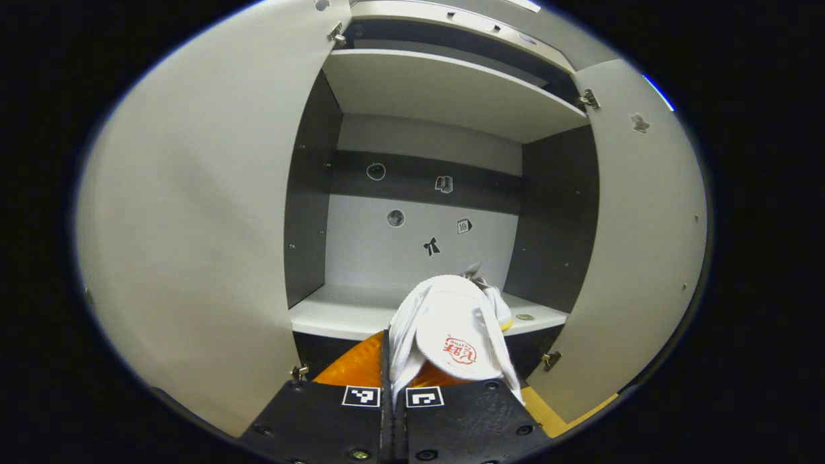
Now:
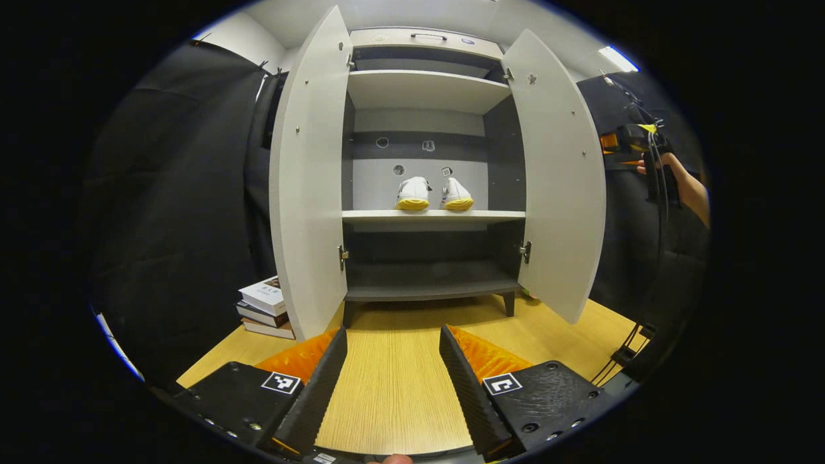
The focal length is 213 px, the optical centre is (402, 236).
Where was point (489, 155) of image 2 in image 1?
[523, 205]
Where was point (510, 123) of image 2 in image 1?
[569, 167]
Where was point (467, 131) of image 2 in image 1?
[500, 166]
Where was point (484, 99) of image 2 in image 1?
[539, 123]
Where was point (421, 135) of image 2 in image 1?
[435, 166]
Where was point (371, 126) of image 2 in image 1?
[364, 143]
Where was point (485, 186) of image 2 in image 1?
[509, 250]
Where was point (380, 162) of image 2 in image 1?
[370, 202]
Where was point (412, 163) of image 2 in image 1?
[416, 209]
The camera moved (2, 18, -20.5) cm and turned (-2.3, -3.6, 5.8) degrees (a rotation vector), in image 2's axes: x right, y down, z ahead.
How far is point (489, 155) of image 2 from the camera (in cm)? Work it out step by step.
Same point in image 1: (523, 205)
Lens distortion: too large to triangulate
Depth by eye ~ 64.0 cm
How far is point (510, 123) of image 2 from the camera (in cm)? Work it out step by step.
Same point in image 1: (569, 167)
Lens distortion: too large to triangulate
Depth by eye ~ 48.9 cm
